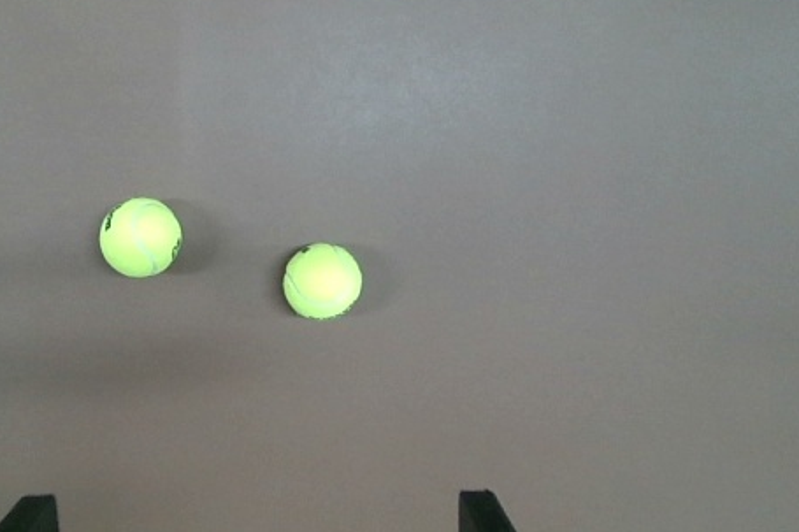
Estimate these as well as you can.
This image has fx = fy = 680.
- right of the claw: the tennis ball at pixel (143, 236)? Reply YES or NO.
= NO
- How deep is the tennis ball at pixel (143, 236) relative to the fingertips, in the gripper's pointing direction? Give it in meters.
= 0.392
